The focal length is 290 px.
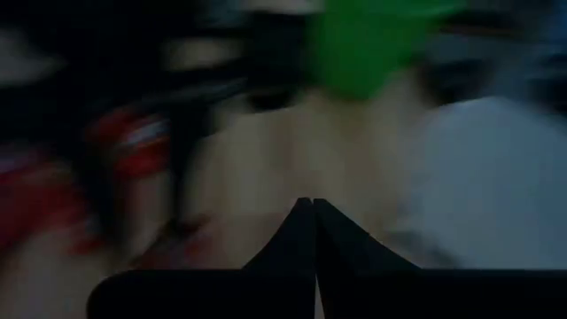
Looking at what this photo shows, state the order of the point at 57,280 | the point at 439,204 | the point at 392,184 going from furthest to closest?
the point at 392,184 > the point at 57,280 > the point at 439,204

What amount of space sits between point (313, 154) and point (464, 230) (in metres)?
0.17

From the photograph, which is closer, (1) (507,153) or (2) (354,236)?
(2) (354,236)

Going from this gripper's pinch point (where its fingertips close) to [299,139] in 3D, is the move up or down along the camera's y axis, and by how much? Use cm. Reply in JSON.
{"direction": "up", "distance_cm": 4.4}

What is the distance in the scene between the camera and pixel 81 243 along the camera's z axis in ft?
0.73

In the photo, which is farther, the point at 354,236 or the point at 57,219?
the point at 57,219

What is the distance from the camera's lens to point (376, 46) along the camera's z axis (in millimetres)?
315

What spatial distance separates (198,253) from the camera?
0.23 meters

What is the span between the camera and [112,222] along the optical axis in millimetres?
131

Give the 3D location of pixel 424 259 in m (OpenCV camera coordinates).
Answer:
(0.102, 0.071, 0.210)

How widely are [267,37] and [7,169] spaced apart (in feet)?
1.16

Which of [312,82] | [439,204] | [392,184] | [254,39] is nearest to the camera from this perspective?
[439,204]

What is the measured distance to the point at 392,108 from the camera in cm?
39.2

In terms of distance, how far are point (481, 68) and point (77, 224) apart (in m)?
0.54

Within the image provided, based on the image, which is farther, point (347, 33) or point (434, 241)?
point (347, 33)

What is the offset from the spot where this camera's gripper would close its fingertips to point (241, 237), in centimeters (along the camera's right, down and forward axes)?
(-4.8, 4.6, 13.7)

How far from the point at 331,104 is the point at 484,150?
0.619 ft

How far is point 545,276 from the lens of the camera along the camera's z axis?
3.5 centimetres

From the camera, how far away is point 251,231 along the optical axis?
0.820 feet

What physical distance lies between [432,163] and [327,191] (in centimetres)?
11.9

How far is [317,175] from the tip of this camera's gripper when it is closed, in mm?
192

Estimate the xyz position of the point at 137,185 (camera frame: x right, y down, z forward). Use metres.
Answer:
(-0.135, 0.022, 0.262)

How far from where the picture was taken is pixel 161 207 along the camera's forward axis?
0.25m

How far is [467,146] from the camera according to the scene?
23.3 cm

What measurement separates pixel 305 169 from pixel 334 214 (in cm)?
21.3

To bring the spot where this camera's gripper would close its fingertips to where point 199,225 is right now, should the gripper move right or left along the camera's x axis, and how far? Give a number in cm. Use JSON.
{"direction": "left", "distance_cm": 8.4}

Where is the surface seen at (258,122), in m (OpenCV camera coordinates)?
(-0.032, -0.045, 0.336)
